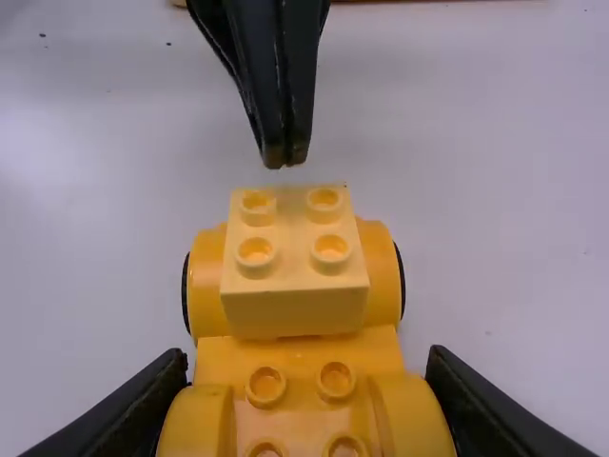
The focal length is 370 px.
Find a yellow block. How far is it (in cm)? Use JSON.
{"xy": [295, 280], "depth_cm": 7.9}
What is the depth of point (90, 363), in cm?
11.1
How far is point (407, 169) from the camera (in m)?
0.171
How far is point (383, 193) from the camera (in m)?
0.160
